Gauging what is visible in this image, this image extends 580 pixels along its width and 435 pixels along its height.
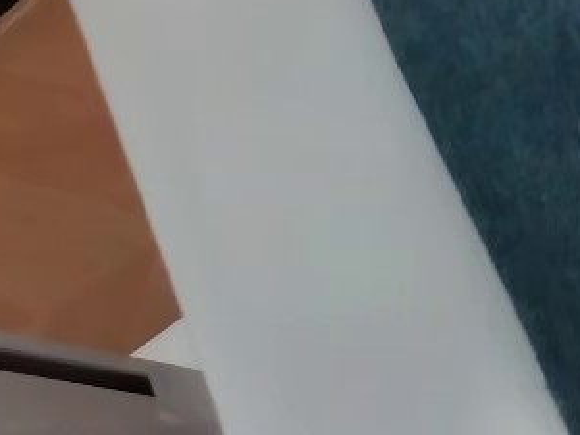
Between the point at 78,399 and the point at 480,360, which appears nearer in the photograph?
the point at 480,360

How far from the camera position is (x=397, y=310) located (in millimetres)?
251

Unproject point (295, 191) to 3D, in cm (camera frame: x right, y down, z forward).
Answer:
(0.1, -0.6, 27.3)

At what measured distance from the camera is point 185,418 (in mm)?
708

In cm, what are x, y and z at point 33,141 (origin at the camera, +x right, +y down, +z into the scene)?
(-29.8, -8.8, 138.4)

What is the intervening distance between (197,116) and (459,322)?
92 millimetres

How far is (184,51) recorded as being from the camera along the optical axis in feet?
0.99

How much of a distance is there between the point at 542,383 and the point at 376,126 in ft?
0.24

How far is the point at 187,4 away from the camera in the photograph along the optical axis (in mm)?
305

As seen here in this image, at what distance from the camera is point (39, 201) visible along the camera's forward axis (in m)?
1.36

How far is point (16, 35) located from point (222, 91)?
1.20 meters

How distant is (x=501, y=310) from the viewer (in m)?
0.24

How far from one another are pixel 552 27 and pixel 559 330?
0.215 ft

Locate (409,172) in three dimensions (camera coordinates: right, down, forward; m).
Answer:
(0.026, -0.010, 0.258)

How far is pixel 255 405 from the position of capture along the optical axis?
0.872ft

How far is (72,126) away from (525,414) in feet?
3.85

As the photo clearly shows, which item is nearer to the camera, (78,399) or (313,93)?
(313,93)

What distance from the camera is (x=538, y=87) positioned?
0.25 metres

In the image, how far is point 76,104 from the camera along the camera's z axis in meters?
1.36

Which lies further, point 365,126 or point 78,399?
point 78,399

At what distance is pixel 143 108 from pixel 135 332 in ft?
3.13
